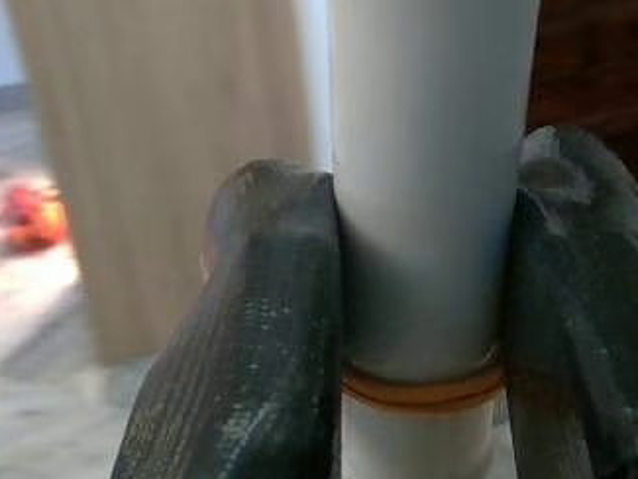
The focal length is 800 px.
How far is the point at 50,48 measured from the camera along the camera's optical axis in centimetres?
115.9

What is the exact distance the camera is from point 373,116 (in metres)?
0.076

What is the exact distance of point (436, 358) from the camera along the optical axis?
90 millimetres

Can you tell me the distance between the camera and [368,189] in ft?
0.263

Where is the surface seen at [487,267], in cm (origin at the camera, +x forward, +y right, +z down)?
(8.4, 1.8, 0.3)

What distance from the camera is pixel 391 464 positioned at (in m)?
0.100

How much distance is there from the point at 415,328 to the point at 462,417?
0.66 inches

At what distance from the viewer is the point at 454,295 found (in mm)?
85

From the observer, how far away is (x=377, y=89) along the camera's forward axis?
74 millimetres

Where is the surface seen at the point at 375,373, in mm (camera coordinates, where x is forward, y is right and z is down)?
(92, 6, 15)

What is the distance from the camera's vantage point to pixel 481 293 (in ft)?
0.283

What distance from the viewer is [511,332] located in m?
0.087

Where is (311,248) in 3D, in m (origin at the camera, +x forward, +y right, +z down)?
(0.074, -0.001, 0.001)
